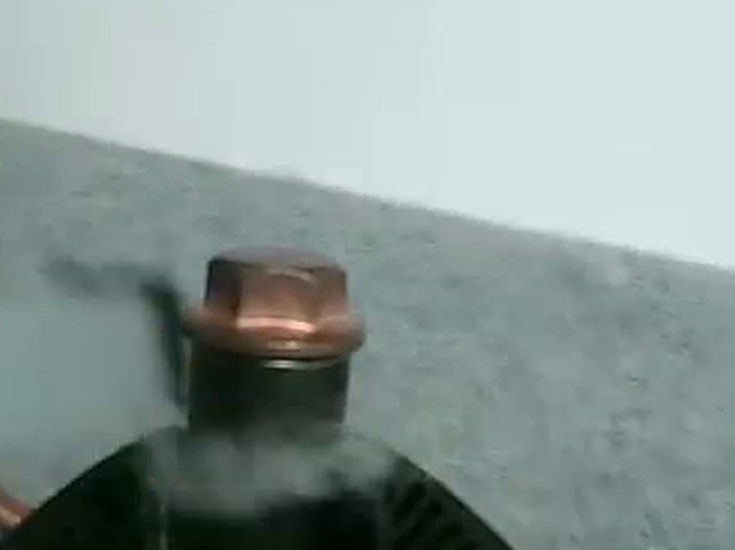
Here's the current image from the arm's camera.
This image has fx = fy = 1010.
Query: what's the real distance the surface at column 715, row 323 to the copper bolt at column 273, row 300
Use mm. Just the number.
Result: 336
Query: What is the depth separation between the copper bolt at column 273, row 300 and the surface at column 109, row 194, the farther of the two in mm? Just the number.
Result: 365
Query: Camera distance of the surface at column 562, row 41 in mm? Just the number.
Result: 433
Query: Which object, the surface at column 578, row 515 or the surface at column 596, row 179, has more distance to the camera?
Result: surface at column 596, row 179
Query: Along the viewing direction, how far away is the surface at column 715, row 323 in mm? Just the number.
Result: 411
